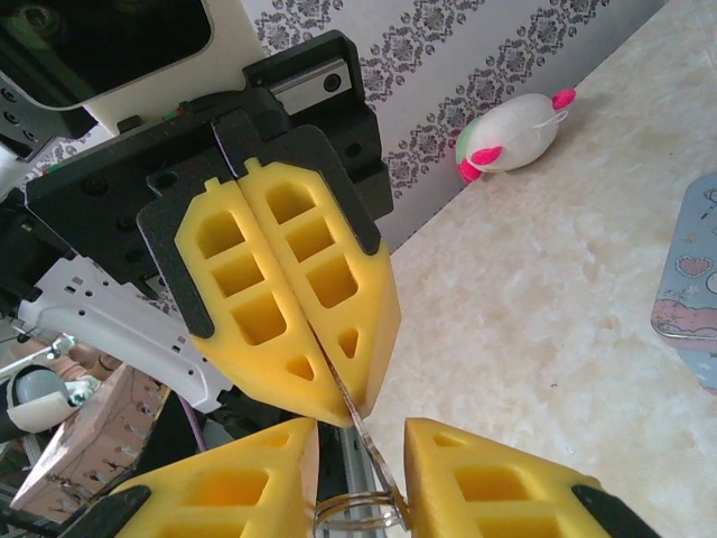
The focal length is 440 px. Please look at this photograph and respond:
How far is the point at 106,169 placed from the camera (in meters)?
0.115

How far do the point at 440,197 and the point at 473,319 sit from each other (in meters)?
0.327

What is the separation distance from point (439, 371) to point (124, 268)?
0.377 m

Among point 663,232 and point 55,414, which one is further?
point 55,414

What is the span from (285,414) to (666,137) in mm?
490

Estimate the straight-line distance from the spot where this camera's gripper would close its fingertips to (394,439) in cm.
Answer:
38.1

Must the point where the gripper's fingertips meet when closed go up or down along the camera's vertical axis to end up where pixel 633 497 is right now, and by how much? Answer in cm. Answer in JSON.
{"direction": "down", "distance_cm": 10.5}

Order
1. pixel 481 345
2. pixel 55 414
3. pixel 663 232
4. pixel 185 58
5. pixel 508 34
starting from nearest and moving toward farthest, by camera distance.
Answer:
pixel 185 58, pixel 663 232, pixel 481 345, pixel 508 34, pixel 55 414

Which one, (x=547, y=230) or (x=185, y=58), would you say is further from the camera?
(x=547, y=230)

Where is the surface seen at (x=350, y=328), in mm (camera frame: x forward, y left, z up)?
(101, 2, -13)

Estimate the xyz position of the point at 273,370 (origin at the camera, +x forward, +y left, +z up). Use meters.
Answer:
(0.098, 0.019, -0.022)

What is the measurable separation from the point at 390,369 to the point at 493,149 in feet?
0.978

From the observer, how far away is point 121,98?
121mm

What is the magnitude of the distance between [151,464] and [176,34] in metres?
0.675

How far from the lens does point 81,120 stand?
0.615ft

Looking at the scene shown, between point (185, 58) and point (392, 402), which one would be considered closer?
point (185, 58)

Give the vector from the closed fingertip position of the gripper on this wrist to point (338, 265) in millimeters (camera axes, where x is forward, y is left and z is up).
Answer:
(13, 5, 37)

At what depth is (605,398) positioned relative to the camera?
0.324 m

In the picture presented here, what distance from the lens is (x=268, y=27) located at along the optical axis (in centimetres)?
60.3

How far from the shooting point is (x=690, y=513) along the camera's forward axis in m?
0.250

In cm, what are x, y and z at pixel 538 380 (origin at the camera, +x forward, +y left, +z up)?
(37.5, -15.4, -9.1)

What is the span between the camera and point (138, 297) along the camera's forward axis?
0.421m

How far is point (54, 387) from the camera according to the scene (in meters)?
0.797

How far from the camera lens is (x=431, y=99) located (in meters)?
0.679

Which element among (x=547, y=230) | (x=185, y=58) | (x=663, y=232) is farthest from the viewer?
(x=547, y=230)

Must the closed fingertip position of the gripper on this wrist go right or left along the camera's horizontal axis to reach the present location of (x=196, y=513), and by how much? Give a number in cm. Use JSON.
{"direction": "left", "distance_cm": 2.2}

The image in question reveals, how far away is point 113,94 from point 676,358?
363 mm
